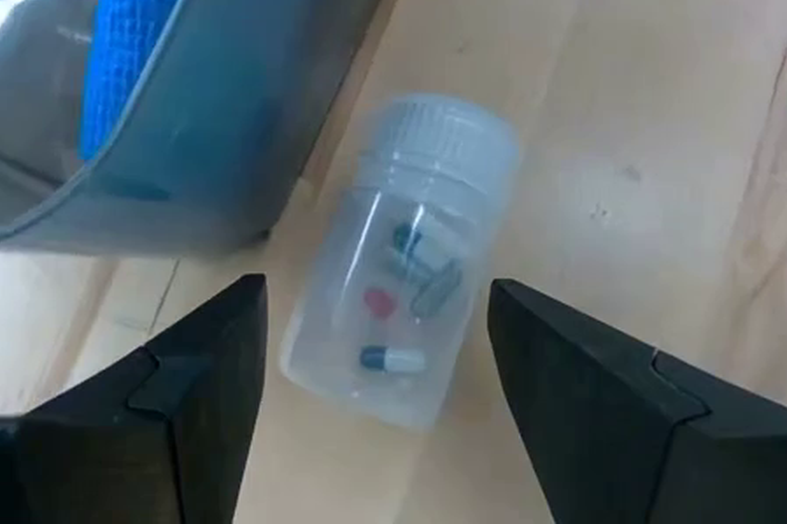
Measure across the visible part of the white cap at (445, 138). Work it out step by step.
Actual size ~ 3.3 cm
Edges: (381, 114), (515, 164)
Apparent size = sqrt((515 - 381)**2 + (164 - 114)**2) = 143 px
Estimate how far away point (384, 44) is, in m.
0.149
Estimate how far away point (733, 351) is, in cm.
12.0
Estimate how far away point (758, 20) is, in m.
0.132
